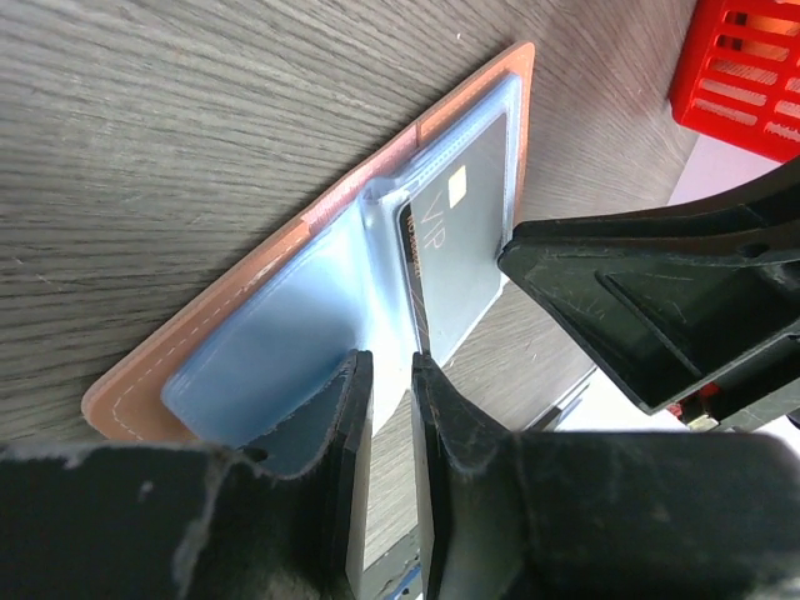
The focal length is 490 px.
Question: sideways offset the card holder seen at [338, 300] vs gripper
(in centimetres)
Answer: left: 1.3cm

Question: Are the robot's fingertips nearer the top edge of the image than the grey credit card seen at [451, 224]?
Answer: no

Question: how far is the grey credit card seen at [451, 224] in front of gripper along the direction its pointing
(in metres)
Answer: 0.032m

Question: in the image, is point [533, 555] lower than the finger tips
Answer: yes

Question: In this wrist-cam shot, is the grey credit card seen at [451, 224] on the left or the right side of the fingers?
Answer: right

